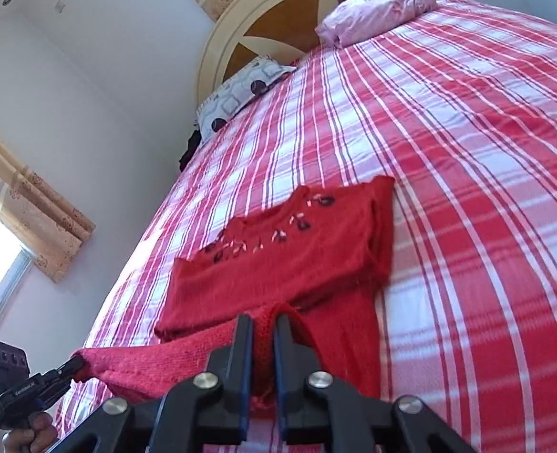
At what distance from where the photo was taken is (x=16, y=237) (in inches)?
41.56

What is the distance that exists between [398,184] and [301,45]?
59.55 inches

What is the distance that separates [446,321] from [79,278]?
171.5cm

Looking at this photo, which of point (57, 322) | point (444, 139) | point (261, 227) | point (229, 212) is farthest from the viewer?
point (57, 322)

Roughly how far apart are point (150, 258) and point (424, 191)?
69.9 cm

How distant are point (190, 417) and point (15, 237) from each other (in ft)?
5.633

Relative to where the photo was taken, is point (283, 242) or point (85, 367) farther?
point (283, 242)

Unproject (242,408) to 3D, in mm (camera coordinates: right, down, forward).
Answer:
(-9, 51, 69)

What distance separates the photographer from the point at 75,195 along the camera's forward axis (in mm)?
1470

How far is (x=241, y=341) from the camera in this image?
9.9 centimetres

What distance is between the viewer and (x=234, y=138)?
3.604 feet

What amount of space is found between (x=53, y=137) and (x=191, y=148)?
3.266ft

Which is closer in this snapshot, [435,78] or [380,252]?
[380,252]

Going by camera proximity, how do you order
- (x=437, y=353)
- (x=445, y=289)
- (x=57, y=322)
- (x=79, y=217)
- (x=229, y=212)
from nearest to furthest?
(x=437, y=353) < (x=445, y=289) < (x=229, y=212) < (x=57, y=322) < (x=79, y=217)

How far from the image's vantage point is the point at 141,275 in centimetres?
71.7

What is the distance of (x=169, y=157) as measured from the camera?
7.293 feet

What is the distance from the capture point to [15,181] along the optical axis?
105.1cm

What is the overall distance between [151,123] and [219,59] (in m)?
0.789

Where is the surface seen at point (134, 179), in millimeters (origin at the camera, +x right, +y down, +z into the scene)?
(-1032, -358, 1903)

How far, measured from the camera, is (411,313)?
8.82 inches

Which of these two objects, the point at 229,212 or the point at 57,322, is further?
the point at 57,322

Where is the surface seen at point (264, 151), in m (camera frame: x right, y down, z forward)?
(-0.036, -0.203, 0.763)

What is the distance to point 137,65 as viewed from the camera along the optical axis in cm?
168.7
